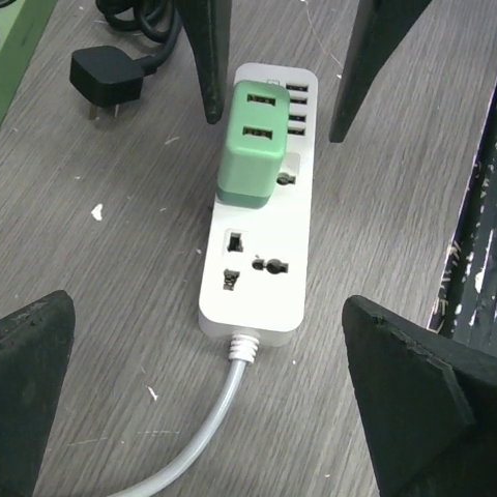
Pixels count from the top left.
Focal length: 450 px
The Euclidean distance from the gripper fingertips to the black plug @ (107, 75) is 16.2 cm.
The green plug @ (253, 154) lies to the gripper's right.
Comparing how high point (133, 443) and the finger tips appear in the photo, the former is lower.
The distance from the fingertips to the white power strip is 5.9 cm.
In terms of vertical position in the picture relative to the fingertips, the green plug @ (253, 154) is further up.
